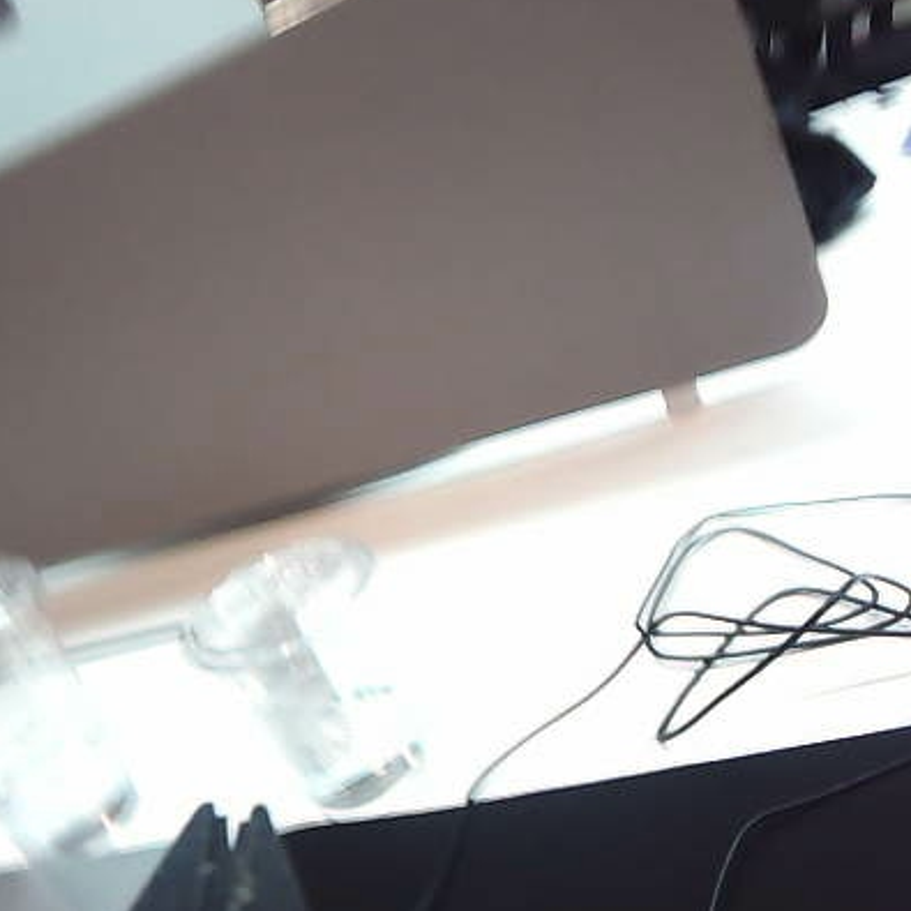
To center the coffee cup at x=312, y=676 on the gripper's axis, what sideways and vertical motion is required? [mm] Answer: left 7 millimetres / down 237 millimetres
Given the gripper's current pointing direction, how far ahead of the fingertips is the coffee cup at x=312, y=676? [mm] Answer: roughly 266 millimetres
